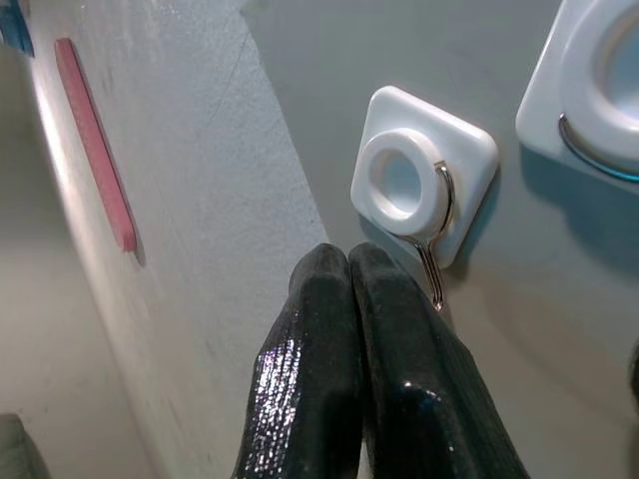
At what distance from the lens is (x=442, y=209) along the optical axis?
0.358ft

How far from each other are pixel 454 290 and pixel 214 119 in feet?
0.596

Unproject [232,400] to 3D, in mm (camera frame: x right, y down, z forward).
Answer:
(-80, 152, 375)

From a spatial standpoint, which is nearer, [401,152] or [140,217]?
[401,152]

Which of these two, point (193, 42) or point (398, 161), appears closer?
point (398, 161)

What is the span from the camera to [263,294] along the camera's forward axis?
0.824 feet

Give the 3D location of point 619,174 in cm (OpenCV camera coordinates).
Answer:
(5.6, -1.2, 7.5)

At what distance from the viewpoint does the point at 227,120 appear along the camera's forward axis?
9.01 inches

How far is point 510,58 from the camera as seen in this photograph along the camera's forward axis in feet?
0.299

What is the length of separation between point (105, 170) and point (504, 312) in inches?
22.55

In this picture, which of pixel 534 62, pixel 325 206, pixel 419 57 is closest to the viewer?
pixel 534 62

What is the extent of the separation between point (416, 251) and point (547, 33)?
0.211 feet

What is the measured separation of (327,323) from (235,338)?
0.275 metres

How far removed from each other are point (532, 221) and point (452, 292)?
3.5 cm

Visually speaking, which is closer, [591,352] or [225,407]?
[591,352]

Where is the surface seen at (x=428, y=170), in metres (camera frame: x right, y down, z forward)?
(0.029, -0.018, 0.107)

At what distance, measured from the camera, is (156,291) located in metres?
0.538

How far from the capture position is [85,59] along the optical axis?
0.511 metres

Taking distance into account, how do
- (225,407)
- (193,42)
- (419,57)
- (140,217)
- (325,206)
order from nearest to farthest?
(419,57) < (325,206) < (193,42) < (225,407) < (140,217)

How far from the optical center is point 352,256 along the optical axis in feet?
0.310

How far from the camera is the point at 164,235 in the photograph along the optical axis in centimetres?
42.0

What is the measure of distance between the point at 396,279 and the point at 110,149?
1.856ft

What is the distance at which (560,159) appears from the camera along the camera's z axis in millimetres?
83
